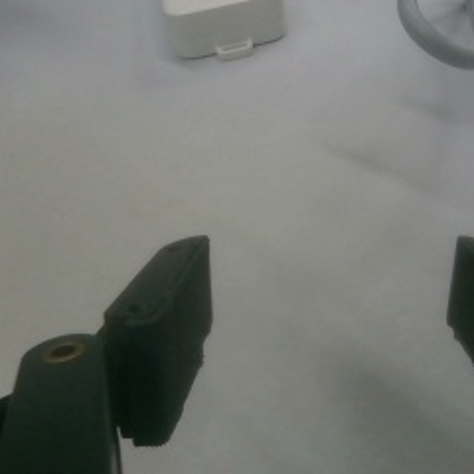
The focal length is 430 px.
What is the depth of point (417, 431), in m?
0.126
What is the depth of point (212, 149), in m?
0.209
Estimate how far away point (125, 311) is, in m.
0.069
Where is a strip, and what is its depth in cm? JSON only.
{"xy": [226, 26], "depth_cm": 24.9}
